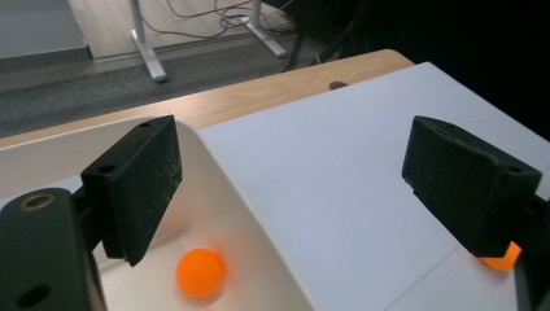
**Question:** Are the camera and the surface at (330, 101) less than 42 inches apart?
**Answer:** yes

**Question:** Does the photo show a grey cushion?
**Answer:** no

**Question:** Distance between the surface at (270, 230) and the orange ball located at (201, 272) please
No need to be exact.
**Answer:** The distance is about 3 inches.

**Question:** Now determine: the surface at (393, 148) or the surface at (332, 283), which is farther from the camera?
**Answer:** the surface at (393, 148)

